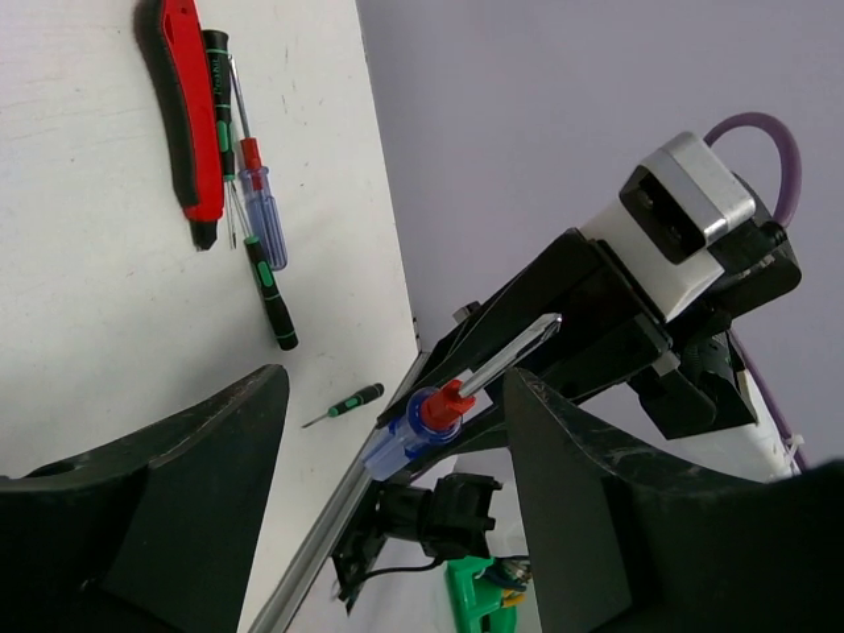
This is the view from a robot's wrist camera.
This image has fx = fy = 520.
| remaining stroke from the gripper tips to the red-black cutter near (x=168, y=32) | 240 millimeters |
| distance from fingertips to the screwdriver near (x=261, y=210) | 293 millimeters |
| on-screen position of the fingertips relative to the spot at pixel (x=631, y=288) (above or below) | Below |
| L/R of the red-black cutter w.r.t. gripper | Left |
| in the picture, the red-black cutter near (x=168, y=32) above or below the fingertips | Above |
